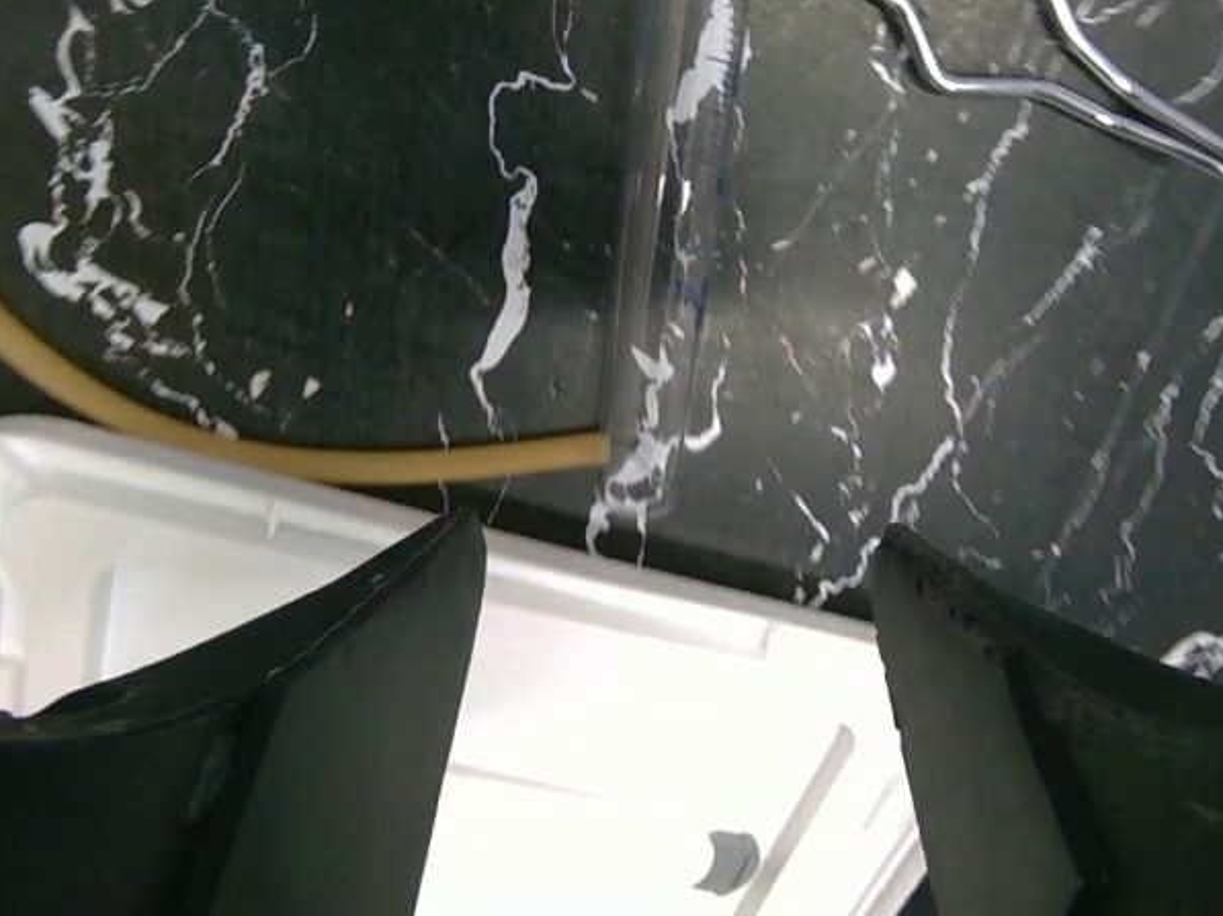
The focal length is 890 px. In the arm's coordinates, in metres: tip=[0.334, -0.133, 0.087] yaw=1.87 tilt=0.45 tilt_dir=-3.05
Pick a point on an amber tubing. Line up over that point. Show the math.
Amber tubing: at (447, 464)
Going straight down, the gripper lands at: (645, 375)
Error right in the picture ≈ -0.049 m
Error up in the picture ≈ -0.021 m
Picture right, in the arm's axes = (cos(yaw), sin(yaw)) = (cos(1.87), sin(1.87)) = (-0.295, 0.956)
Picture up, in the arm's axes = (-sin(yaw), cos(yaw)) = (-0.956, -0.295)
Move = error right × picture right + error up × picture up = -0.049 × (-0.295, 0.956) + (-0.021) × (-0.956, -0.295) = (0.035, -0.041) m
Target = tip + move = (0.334, -0.133) + (0.035, -0.041) = (0.369, -0.174) m
Length of the move = √(0.035² + (-0.041)²) = 0.054 m
Lined up already (within 0.02 m)? 0.054 ≥ 0.02, so no
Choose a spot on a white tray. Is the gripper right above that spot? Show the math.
White tray: at (140, 589)
Going straight down, the gripper lands at: (645, 375)
Error right in the picture ≈ -0.130 m
Error up in the picture ≈ -0.053 m
Picture right, in the arm's axes = (cos(yaw), sin(yaw)) = (cos(1.87), sin(1.87)) = (-0.295, 0.956)
Picture up, in the arm's axes = (-sin(yaw), cos(yaw)) = (-0.956, -0.295)
Move = error right × picture right + error up × picture up = -0.130 × (-0.295, 0.956) + (-0.053) × (-0.956, -0.295) = (0.089, -0.109) m
Target = tip + move = (0.334, -0.133) + (0.089, -0.109) = (0.423, -0.242) m
Length of the move = √(0.089² + (-0.109)²) = 0.141 m
Lined up (within 0.02 m)? 0.141 ≥ 0.02, so no
